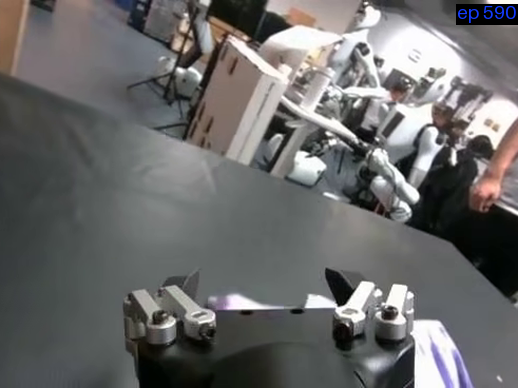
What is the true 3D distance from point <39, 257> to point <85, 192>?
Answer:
Just about 10.4 cm.
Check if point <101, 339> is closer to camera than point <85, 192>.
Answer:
yep
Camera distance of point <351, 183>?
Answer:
392.2 cm from the camera.
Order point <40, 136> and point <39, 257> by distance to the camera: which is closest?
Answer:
Point <39, 257> is nearer.
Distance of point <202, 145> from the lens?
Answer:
That's 169.9 cm.
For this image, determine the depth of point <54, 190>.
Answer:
Depth: 33.4 cm.
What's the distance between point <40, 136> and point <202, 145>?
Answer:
Straight line: 131.4 cm.
